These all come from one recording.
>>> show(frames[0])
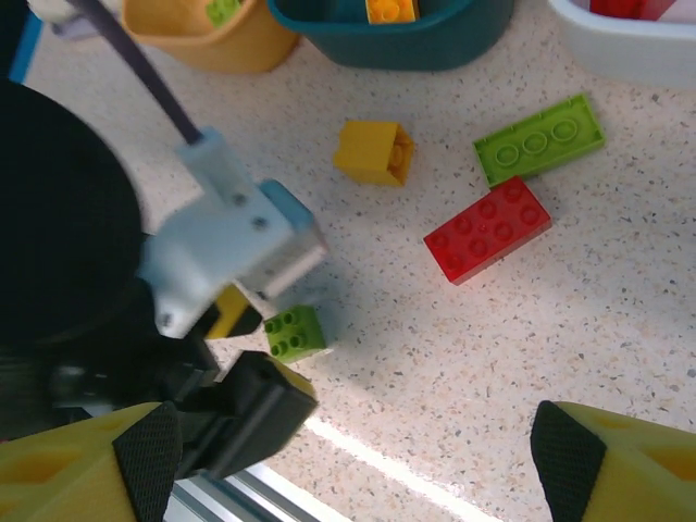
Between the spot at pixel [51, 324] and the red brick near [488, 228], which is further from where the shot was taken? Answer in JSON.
{"result": "red brick near [488, 228]"}
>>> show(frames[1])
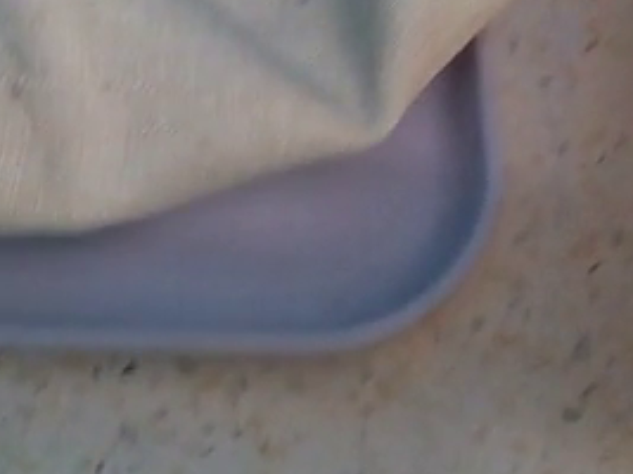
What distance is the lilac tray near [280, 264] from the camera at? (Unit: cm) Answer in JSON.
{"result_cm": 16.4}
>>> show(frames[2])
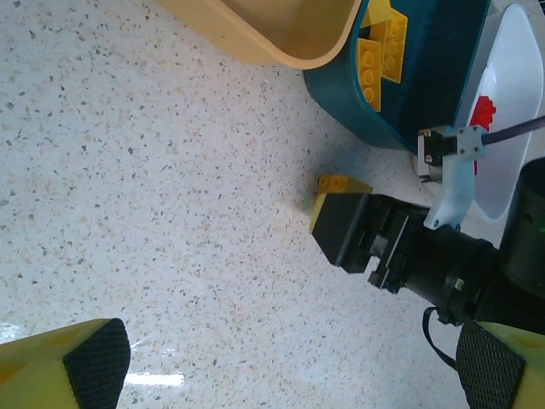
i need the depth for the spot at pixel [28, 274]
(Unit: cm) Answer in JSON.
{"result_cm": 22.4}
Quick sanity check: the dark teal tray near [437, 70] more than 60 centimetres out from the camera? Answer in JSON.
{"result": false}
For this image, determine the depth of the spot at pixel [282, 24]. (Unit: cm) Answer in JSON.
{"result_cm": 30.6}
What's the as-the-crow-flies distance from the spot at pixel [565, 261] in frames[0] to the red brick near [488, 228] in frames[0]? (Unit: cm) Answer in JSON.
{"result_cm": 4.6}
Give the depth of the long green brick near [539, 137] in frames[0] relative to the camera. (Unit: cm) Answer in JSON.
{"result_cm": 24.2}
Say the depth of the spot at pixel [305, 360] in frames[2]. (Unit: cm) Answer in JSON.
{"result_cm": 37.4}
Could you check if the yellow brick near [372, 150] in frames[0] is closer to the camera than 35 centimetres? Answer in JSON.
{"result": true}
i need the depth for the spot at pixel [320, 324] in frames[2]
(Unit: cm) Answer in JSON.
{"result_cm": 38.2}
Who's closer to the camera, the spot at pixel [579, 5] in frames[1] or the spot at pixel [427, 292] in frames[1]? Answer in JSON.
{"result": "spot at pixel [427, 292] in frames[1]"}
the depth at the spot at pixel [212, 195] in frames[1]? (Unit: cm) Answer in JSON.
{"result_cm": 16.7}
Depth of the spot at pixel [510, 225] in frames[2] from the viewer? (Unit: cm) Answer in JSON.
{"result_cm": 20.2}
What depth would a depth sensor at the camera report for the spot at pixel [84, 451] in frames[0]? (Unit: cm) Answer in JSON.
{"result_cm": 6.9}
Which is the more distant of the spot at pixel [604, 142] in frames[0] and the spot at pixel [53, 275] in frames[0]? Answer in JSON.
{"result": "spot at pixel [604, 142] in frames[0]"}
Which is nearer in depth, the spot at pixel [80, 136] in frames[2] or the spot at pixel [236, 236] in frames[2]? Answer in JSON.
{"result": "spot at pixel [80, 136] in frames[2]"}
